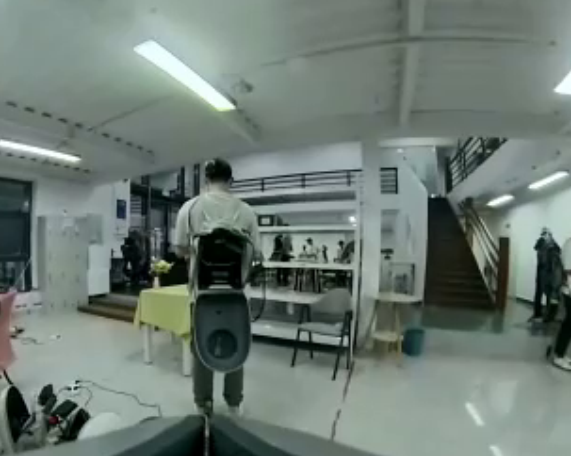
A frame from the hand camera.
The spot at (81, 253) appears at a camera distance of 4.42 metres.
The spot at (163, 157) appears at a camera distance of 4.47 metres.
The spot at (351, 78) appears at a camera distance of 2.85 metres.
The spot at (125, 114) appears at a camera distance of 3.08 metres.
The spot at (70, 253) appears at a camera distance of 4.20 metres.
